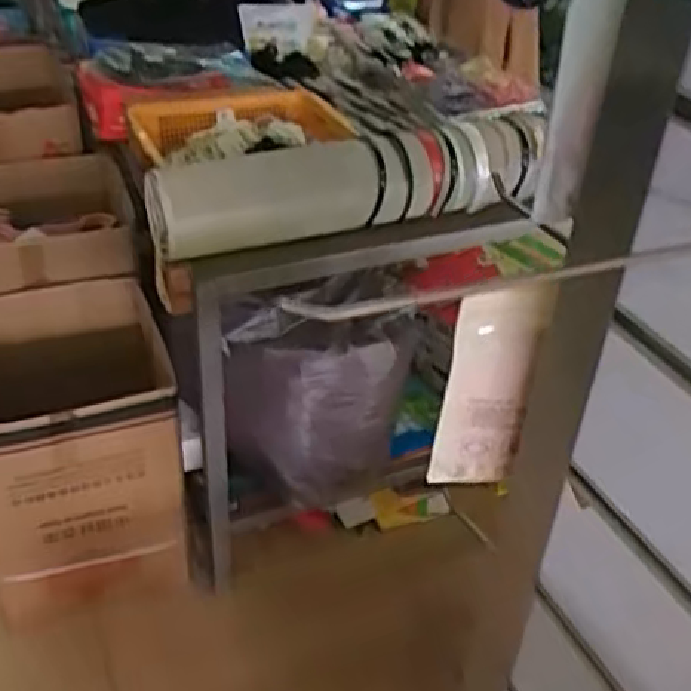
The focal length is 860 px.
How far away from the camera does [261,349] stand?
5.476 ft

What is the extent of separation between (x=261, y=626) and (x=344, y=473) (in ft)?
1.29

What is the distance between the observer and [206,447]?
5.253 feet

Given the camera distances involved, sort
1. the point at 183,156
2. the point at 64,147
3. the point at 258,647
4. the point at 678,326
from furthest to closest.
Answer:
the point at 64,147, the point at 258,647, the point at 183,156, the point at 678,326

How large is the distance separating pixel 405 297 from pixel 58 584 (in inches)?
35.65

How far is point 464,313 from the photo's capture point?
0.49 metres

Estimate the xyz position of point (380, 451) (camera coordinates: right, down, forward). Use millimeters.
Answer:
(72, 221, 1803)

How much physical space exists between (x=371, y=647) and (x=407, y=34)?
158.4cm

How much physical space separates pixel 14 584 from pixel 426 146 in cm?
111.7

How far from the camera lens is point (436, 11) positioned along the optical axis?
2.36m

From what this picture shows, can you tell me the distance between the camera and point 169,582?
1.82 metres

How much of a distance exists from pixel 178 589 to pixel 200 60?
3.849ft

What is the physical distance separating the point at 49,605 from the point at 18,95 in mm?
1457

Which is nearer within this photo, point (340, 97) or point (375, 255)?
point (375, 255)

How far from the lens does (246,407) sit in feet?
5.50

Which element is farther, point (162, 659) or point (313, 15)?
point (313, 15)

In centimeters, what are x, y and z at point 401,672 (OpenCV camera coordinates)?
(11.0, 65.0, 173.5)

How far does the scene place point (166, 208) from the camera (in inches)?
52.67

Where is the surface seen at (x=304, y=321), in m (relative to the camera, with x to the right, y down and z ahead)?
(-0.081, -0.049, 1.710)

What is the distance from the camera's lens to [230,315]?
1.79 m

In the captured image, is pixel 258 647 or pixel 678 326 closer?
pixel 678 326

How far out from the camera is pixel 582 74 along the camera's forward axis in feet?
1.33

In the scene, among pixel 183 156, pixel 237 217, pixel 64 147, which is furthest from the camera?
pixel 64 147
